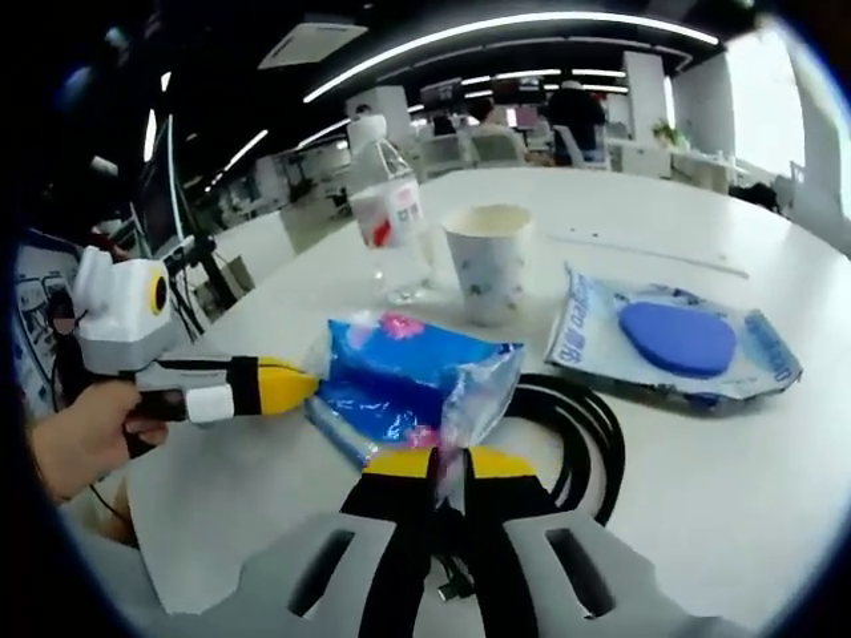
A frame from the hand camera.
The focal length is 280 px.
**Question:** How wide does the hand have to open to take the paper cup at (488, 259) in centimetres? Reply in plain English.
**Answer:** 5.0 centimetres wide.

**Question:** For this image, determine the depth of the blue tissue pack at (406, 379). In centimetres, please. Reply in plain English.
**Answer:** The camera is 15.4 centimetres from the blue tissue pack at (406, 379).

